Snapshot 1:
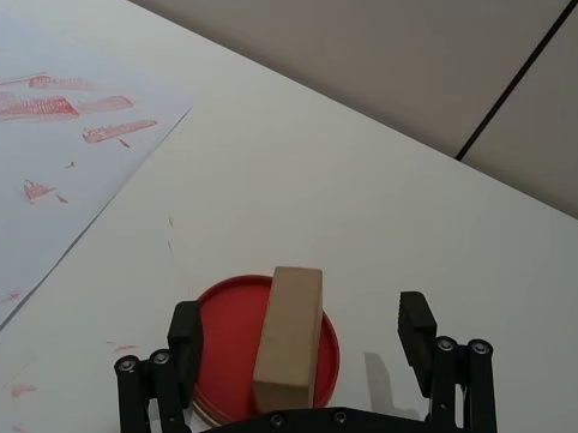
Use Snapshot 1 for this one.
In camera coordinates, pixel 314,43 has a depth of 13.1 inches.
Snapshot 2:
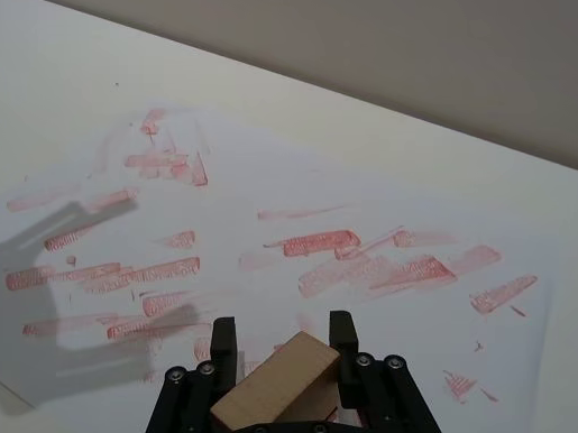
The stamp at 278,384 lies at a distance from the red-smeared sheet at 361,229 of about 5.1 inches.
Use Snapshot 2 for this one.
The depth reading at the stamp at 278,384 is 5.6 inches.
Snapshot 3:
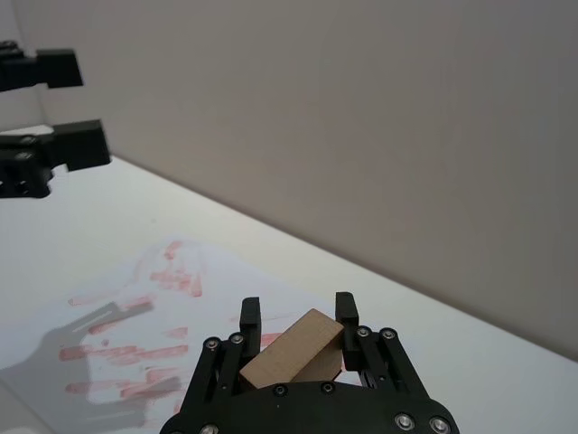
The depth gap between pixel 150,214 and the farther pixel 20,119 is 8.5 inches.
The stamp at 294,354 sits 5.6 inches from the camera.
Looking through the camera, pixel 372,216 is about 15.0 inches away.
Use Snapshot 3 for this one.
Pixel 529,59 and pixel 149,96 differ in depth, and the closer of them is pixel 529,59.
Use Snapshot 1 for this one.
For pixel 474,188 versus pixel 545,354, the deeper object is pixel 474,188.
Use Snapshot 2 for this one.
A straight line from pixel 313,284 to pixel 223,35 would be 10.6 inches long.
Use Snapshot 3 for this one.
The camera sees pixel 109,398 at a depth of 10.1 inches.
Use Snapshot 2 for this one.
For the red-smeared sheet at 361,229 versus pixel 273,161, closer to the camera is the red-smeared sheet at 361,229.
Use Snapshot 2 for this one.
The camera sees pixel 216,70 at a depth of 14.8 inches.
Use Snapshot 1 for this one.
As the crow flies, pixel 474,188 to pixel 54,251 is 10.5 inches.
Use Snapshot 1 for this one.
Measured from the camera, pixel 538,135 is 12.8 inches away.
